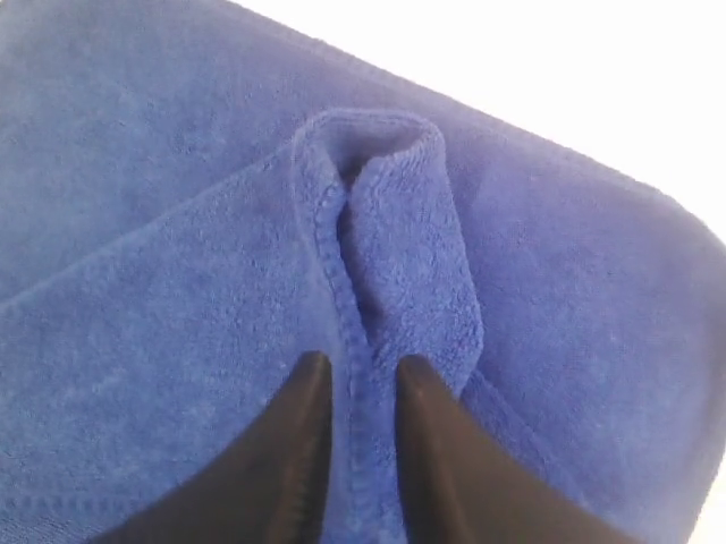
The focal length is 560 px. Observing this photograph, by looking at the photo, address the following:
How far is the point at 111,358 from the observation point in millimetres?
184

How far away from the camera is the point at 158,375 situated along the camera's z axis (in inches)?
7.20

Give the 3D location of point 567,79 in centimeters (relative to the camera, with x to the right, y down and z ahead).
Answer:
(7.4, -6.1, 20.3)

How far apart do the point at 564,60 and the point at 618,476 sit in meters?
0.143

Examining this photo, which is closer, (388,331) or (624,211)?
(388,331)

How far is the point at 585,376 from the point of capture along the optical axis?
18.3 centimetres

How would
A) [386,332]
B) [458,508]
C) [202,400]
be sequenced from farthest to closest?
[202,400] > [386,332] > [458,508]

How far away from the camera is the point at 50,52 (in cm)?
20.5

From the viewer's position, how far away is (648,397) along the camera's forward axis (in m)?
0.182

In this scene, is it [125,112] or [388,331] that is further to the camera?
[125,112]

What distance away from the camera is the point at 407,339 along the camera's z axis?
152mm

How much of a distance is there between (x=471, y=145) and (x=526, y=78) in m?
0.033

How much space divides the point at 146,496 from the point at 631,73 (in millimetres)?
217

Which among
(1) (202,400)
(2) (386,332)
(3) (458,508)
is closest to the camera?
(3) (458,508)

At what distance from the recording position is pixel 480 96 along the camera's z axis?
0.663 ft

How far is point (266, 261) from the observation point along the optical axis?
0.620ft

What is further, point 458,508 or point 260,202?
point 260,202

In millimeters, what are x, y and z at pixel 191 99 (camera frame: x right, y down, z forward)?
(-61, -54, 202)

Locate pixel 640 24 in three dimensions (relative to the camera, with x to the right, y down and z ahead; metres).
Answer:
(0.101, -0.082, 0.206)

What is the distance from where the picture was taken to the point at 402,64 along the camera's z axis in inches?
8.07

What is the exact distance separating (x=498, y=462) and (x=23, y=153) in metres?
0.194

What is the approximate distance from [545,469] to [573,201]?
0.291ft

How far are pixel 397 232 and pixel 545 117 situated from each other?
0.080m
